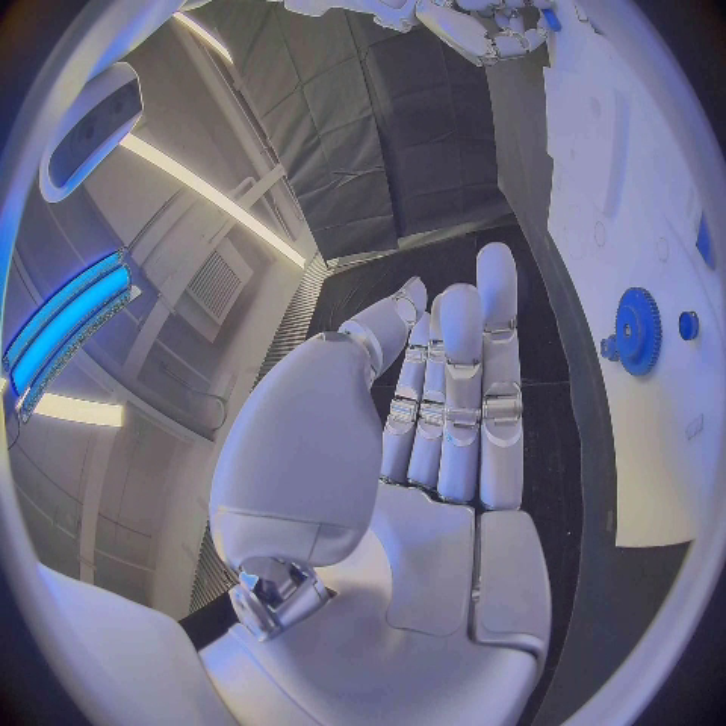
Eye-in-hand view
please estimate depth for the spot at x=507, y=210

1.00 m

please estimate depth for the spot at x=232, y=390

1.54 m

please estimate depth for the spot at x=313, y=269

1.65 m

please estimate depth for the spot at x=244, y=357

1.64 m

